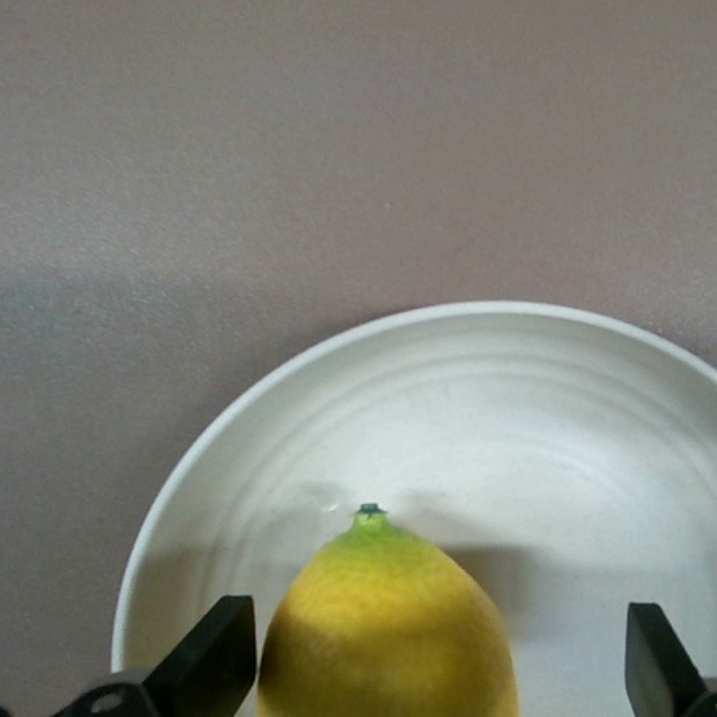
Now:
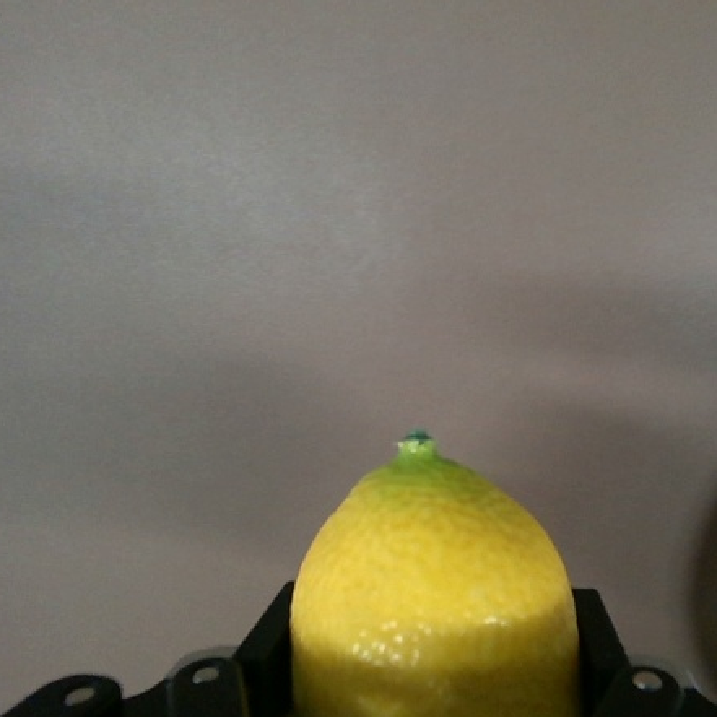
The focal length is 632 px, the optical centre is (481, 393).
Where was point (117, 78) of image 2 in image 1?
out of view
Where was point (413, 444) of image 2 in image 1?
moved
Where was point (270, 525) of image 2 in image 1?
out of view
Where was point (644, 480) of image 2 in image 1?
[3, 505]
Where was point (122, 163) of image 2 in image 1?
out of view
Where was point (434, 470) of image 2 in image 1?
moved
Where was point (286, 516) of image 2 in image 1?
out of view
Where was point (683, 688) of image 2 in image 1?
on the gripper
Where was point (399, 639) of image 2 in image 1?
moved
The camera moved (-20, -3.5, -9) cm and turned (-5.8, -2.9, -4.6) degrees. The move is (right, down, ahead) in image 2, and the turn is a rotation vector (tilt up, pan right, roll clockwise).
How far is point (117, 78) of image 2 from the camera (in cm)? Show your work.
Same point in image 1: out of view, so can't triangulate
Depth by eye ≈ 24.3 cm
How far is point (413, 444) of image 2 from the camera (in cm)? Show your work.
Same point in image 1: it moved, so can't triangulate
Depth by eye ≈ 15.6 cm
